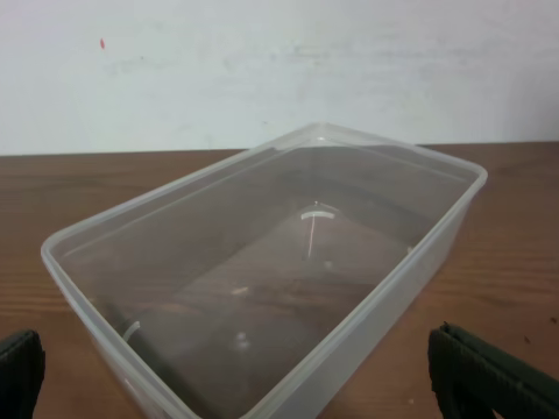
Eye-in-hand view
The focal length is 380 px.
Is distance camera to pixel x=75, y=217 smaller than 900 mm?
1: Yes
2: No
1
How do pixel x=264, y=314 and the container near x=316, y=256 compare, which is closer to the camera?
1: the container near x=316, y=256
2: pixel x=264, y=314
2
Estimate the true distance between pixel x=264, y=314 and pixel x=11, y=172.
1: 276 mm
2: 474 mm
2
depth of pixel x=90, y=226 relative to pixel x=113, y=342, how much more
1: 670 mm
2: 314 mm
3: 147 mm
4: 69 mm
4
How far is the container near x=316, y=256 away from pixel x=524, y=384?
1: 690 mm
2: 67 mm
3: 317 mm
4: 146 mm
3
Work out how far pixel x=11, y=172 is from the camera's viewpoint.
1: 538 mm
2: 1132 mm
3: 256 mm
1
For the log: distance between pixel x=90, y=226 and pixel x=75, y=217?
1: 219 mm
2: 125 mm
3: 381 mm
1
